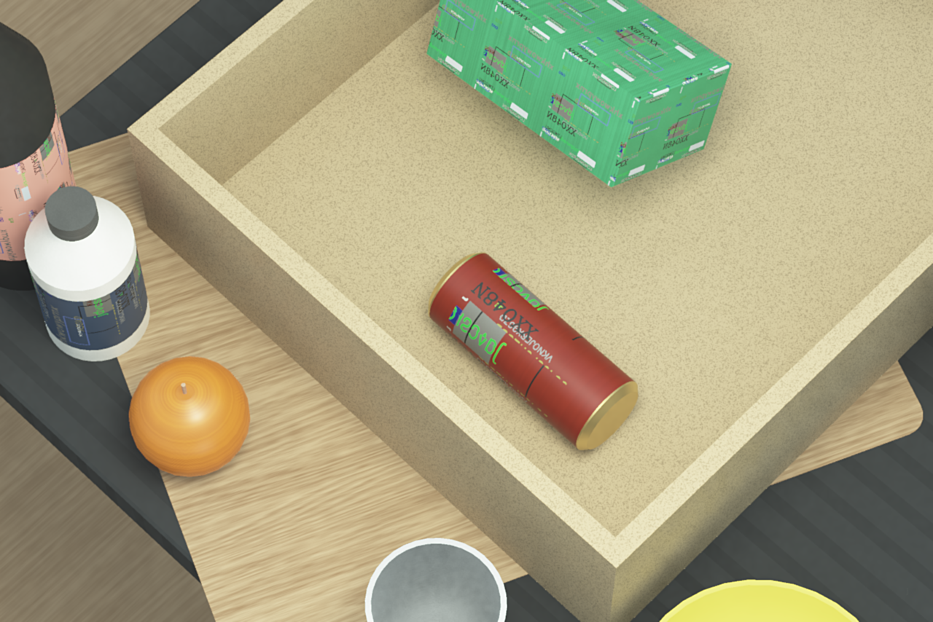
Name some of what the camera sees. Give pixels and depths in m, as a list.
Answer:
- bottle (87,275): 1.628 m
- box (587,77): 1.646 m

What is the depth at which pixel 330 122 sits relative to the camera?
5.874 ft

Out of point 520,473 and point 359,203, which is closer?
point 520,473

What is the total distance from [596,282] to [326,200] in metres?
0.181

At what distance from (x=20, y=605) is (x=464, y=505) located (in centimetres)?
83.3

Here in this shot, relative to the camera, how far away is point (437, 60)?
173.0cm

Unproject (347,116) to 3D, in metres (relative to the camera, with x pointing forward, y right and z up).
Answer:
(1.793, -0.077, 0.126)

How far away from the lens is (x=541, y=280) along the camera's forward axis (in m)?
1.738

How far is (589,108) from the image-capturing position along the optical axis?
5.423 feet

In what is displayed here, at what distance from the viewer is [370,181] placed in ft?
5.808

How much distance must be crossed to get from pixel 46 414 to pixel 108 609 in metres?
0.709

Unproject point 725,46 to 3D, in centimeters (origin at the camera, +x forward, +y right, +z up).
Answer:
(181.8, 17.0, 17.4)

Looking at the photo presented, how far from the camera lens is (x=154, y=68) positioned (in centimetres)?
181.3

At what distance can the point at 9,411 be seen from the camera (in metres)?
2.465

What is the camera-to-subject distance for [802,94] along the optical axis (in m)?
1.801

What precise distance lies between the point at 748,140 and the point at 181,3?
3.306ft

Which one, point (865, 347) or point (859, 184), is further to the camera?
point (859, 184)

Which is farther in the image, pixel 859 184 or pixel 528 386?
pixel 859 184
